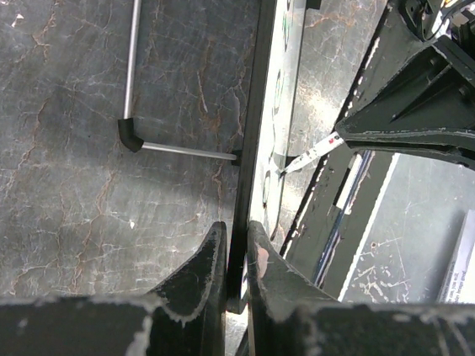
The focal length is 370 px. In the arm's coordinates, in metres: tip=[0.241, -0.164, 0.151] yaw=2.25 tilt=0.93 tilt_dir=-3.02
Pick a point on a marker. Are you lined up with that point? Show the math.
Marker: pixel (331, 141)
Where the gripper would land if lowered vertically: (123, 188)
Error right in the picture ≈ 0.129 m
Error up in the picture ≈ 0.034 m
Picture right, in the arm's axes = (cos(yaw), sin(yaw)) = (cos(2.25), sin(2.25)) = (-0.628, 0.778)
Picture up, in the arm's axes = (-sin(yaw), cos(yaw)) = (-0.778, -0.628)
Move = error right × picture right + error up × picture up = 0.129 × (-0.628, 0.778) + 0.034 × (-0.778, -0.628) = (-0.107, 0.079) m
New position = tip + move = (0.241, -0.164) + (-0.107, 0.079) = (0.134, -0.085) m
Distance to move = √((-0.107)² + 0.079²) = 0.133 m
Lined up (within 0.02 m)? 0.133 ≥ 0.02, so no
